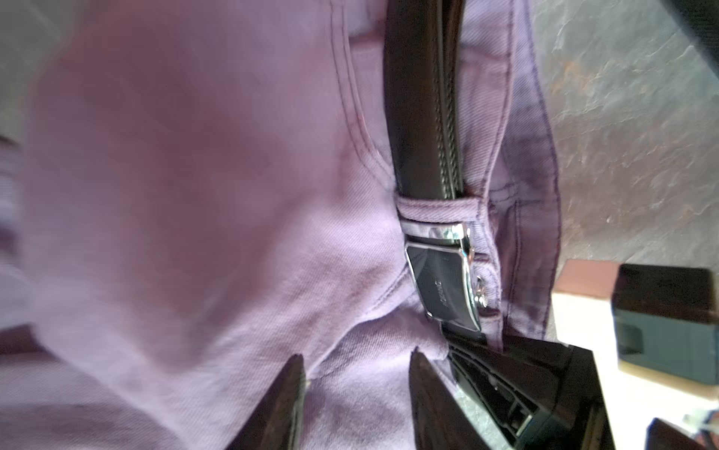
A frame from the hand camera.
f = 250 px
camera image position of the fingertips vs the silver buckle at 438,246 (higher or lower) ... Lower
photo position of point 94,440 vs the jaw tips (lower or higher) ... Lower
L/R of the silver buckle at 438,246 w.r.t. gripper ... Right
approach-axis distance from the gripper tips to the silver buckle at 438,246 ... 59 millimetres
